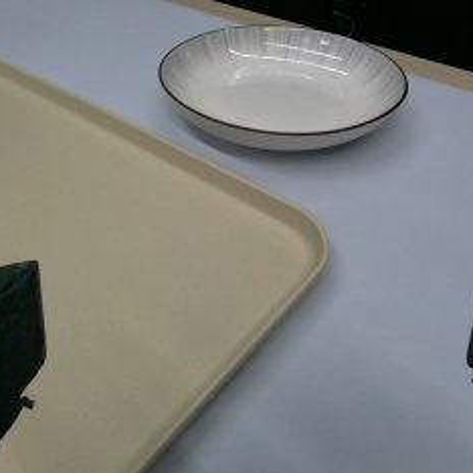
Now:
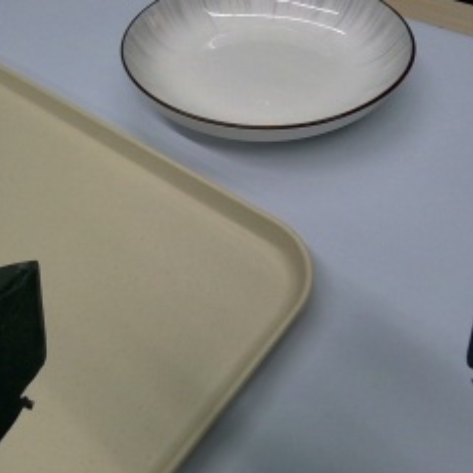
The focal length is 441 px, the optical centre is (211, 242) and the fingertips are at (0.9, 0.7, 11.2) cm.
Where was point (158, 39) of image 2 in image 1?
[187, 71]
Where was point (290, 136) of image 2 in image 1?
[302, 144]
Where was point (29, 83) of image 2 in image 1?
[74, 97]
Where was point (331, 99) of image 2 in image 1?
[337, 119]
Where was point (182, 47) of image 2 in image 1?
[208, 79]
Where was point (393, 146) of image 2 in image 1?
[390, 161]
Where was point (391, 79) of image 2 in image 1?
[388, 106]
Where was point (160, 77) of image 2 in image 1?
[189, 99]
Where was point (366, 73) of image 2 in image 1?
[367, 103]
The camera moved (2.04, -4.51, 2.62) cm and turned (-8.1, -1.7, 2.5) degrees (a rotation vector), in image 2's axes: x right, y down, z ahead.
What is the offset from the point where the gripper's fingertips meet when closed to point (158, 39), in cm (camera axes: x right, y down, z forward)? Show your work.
Same point in image 1: (187, 71)
Lens distortion: small
Corrected for the turn = (187, 71) rotated by (8.1, 1.7, -2.5) degrees = (190, -4)
Shift in y = -4 - 39 = -43 px
Pixels from centre = -4 - 242 = -246 px
Depth = (focal length * move down - pixels from centre * move ahead) / shift = (441 * (-4.51) - (-246) * 2.62) / (-43) = (-1988.91 - (-644.52)) / (-43) = -1344.39 / (-43) = 31.3 cm
Right of the camera = (x - centre x) * depth / focal length = (158 - 211) * 31.3 / 441 = -3.8 cm
Down from the camera = (y - centre y) * depth / focal length = (39 - 242) * 31.3 / 441 = -14.4 cm
Offset = (right, down, depth) - fingertips = (-3.8, -14.4, 31.3) - (0.9, 0.7, 11.2) = (-4.7, -15.1, 20.1) cm
Would closing now pinch that exact spot? no
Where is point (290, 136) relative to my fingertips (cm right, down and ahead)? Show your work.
Same point in image 1: (302, 144)
Lens distortion: small
Corrected for the turn = (302, 144) rotated by (8.1, 1.7, -2.5) degrees = (314, 71)
Shift in y = 71 - 136 = -65 px
Pixels from centre = 71 - 242 = -171 px
Depth = (focal length * move down - pixels from centre * move ahead) / shift = (441 * (-4.51) - (-171) * 2.62) / (-65) = (-1988.91 - (-448.02)) / (-65) = -1540.89 / (-65) = 23.7 cm
Right of the camera = (x - centre x) * depth / focal length = (290 - 211) * 23.7 / 441 = 4.2 cm
Down from the camera = (y - centre y) * depth / focal length = (136 - 242) * 23.7 / 441 = -5.7 cm
Offset = (right, down, depth) - fingertips = (4.2, -5.7, 23.7) - (0.9, 0.7, 11.2) = (3.3, -6.4, 12.5) cm
Would closing now pinch that exact spot? no
